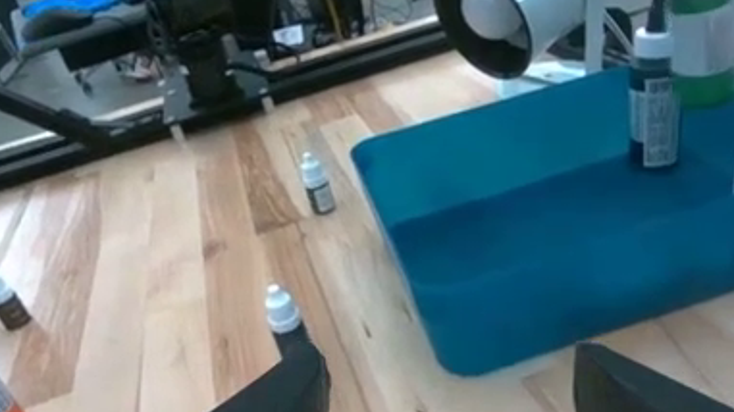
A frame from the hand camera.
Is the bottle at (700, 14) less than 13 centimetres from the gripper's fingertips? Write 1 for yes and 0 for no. 0
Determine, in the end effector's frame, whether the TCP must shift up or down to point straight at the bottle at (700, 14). up
